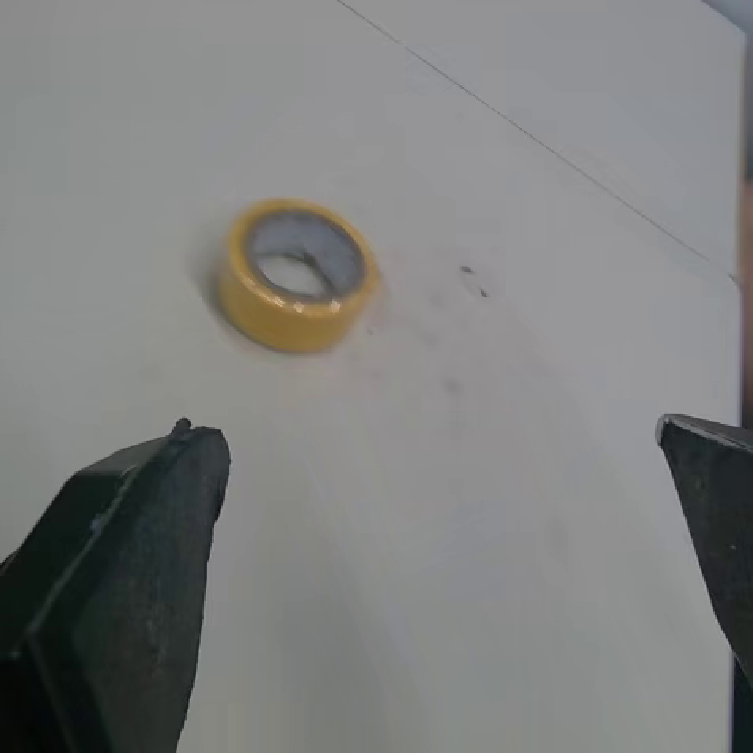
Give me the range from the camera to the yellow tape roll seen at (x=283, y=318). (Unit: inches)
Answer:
Maybe 6.9 in.
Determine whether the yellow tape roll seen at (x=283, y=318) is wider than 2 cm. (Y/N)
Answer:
Y
